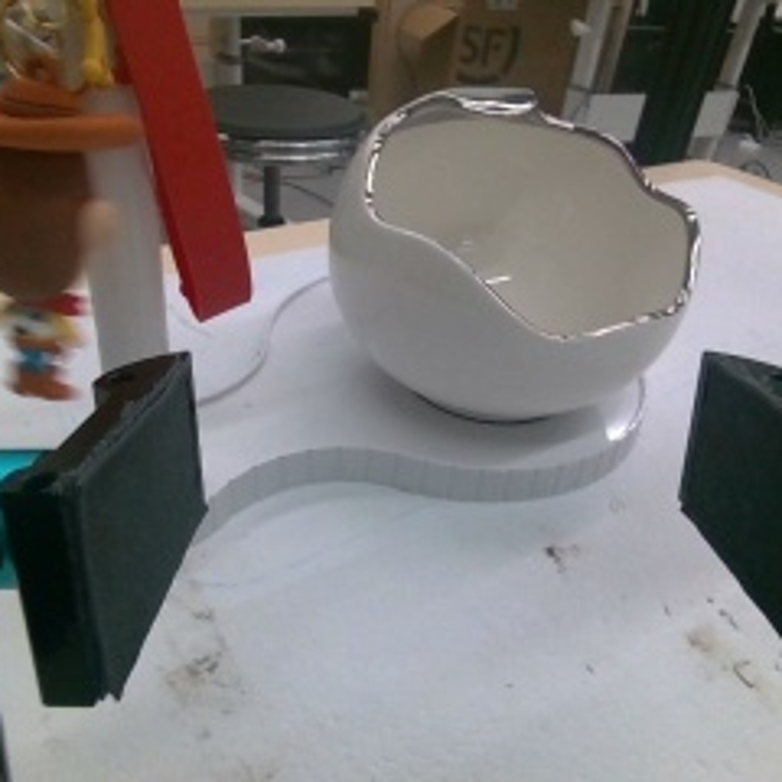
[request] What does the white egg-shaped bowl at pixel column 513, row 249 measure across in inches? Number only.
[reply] 4.8
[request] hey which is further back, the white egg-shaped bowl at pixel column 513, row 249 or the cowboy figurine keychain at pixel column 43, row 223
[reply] white egg-shaped bowl
